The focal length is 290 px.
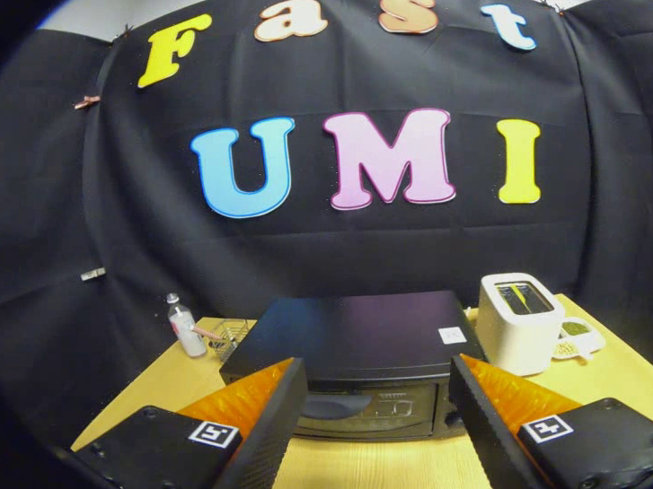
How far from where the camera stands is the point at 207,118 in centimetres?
79.0

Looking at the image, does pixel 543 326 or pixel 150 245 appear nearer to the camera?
pixel 543 326

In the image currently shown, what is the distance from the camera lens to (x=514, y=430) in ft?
0.200

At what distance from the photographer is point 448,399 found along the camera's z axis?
0.899ft

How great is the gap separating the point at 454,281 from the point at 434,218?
23.2 cm

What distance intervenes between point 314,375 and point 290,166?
0.669 m

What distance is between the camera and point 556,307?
1.183 ft

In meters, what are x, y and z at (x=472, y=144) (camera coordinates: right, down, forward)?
(0.417, -0.344, 0.740)

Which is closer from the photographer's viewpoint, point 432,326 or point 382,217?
point 432,326

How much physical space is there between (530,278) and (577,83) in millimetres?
952

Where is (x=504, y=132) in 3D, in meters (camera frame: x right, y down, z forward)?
(0.530, -0.402, 0.719)

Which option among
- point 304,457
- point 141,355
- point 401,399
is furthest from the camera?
point 141,355

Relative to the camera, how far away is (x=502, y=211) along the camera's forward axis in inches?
30.24

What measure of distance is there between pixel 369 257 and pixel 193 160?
0.644 meters

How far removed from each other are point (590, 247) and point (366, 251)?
84.3 cm

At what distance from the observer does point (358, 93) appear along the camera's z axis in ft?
2.435

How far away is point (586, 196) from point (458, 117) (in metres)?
0.578

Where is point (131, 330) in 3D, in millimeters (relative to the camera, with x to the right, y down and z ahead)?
(-679, 328, 798)

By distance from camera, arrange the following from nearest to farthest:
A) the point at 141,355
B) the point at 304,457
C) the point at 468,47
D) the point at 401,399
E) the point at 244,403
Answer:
the point at 244,403 < the point at 401,399 < the point at 304,457 < the point at 468,47 < the point at 141,355

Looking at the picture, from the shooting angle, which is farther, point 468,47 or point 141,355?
point 141,355

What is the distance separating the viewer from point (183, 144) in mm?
813

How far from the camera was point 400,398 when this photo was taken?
287 mm

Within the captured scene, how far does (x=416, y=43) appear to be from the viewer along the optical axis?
26.93 inches
